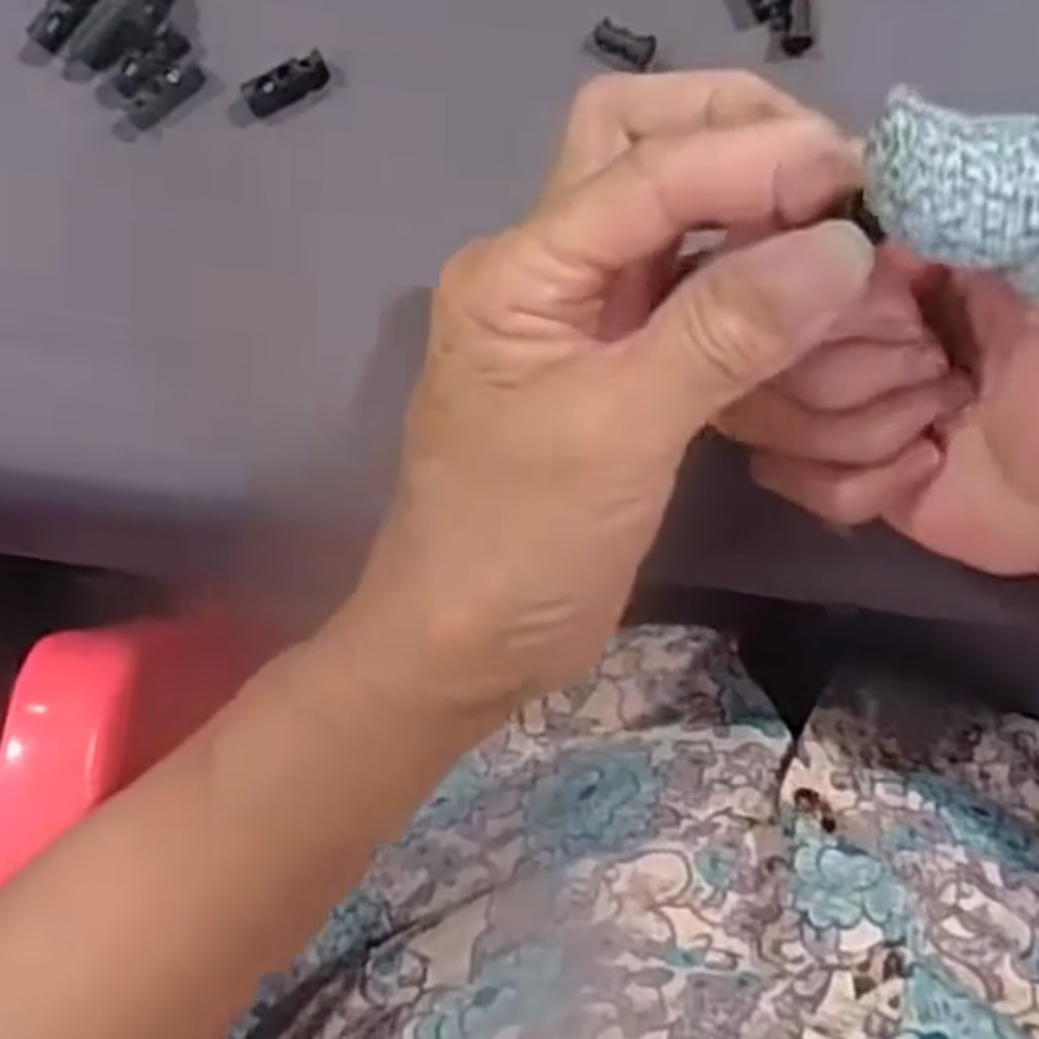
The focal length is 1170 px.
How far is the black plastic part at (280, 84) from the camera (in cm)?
32.2
